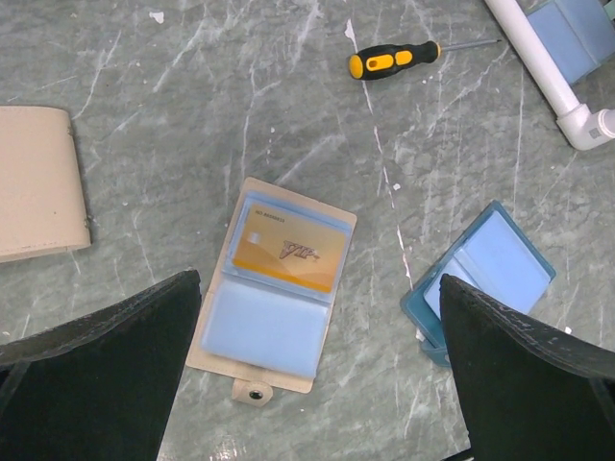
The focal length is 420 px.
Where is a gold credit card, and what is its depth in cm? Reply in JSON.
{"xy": [289, 247], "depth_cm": 35.1}
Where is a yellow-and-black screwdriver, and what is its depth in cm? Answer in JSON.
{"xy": [380, 61], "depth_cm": 38.5}
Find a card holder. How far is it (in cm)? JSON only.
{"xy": [6, 173], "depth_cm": 28.1}
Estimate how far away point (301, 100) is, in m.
0.385
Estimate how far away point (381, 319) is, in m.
0.377
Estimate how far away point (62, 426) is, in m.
0.075
